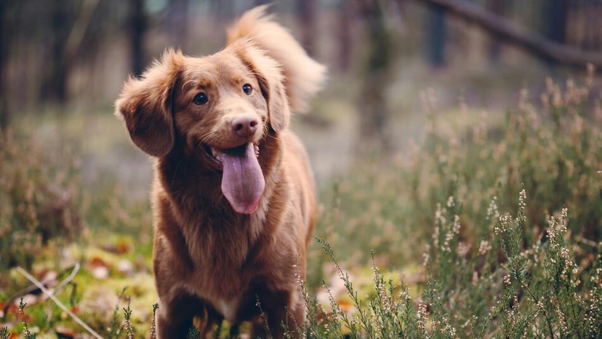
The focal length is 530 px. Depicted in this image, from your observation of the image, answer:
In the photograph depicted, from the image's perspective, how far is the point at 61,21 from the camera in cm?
1479

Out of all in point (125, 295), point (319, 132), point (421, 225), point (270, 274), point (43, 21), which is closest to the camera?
point (270, 274)

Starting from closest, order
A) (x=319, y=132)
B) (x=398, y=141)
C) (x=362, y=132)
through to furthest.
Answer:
(x=362, y=132), (x=398, y=141), (x=319, y=132)

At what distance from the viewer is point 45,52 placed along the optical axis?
62.7 ft

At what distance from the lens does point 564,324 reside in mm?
2061

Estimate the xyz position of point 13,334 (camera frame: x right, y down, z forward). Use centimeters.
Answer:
(-150, 86, 278)

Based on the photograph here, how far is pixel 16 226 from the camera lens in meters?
3.79

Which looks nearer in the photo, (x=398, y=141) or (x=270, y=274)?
(x=270, y=274)

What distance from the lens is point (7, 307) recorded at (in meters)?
3.03

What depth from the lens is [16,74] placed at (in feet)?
70.2

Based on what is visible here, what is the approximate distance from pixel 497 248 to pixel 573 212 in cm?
76

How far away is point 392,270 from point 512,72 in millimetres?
13647

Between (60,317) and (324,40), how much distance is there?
28.8 meters

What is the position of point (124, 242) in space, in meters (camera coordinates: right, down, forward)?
(-1.53, 0.63, 4.60)

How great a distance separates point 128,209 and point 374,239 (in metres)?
2.47

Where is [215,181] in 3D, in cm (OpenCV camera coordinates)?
(-40, 5, 248)

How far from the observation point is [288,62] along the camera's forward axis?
3322mm

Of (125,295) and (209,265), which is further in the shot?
(125,295)

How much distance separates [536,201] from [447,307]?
3.68 ft

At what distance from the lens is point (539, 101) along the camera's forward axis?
1108cm

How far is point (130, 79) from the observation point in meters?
2.74

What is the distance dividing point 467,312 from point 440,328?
479 millimetres

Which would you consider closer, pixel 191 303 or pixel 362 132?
pixel 191 303
